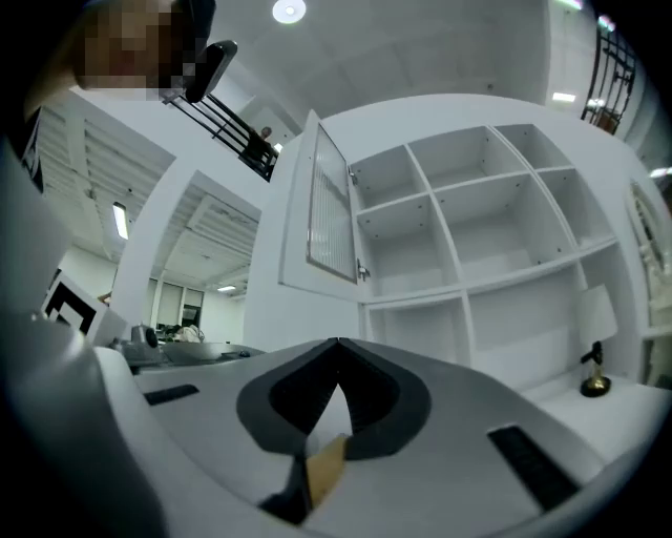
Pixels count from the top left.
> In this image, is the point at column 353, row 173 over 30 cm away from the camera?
Yes.
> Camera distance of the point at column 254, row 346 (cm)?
106.0 cm.
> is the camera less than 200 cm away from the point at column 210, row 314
No.
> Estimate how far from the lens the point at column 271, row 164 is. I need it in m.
2.140 m.
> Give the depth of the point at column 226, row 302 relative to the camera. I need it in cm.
543.9 cm.
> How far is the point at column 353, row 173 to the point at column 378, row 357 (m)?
0.724 m.
